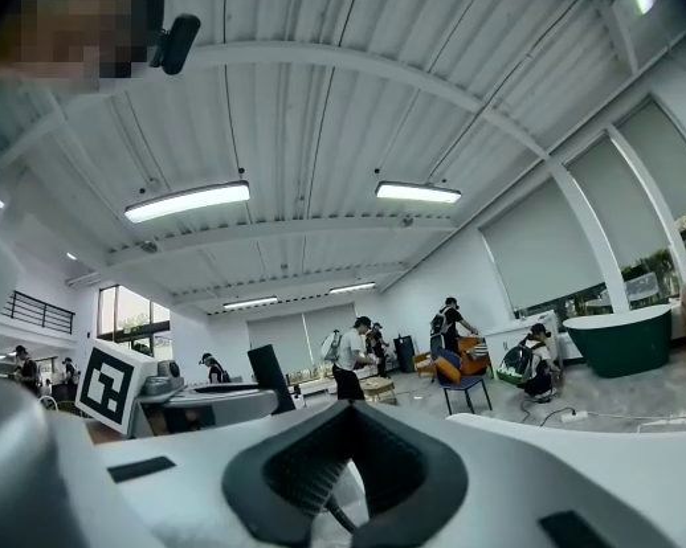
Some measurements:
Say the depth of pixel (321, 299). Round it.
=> about 4.8 meters
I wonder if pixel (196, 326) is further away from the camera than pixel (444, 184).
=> yep
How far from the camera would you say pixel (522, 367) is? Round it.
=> about 1.4 meters
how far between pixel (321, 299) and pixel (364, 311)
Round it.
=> about 1.1 meters
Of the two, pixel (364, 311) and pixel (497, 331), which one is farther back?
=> pixel (364, 311)
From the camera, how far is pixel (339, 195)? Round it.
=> about 2.3 meters
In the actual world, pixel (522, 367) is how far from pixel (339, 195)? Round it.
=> about 2.7 meters
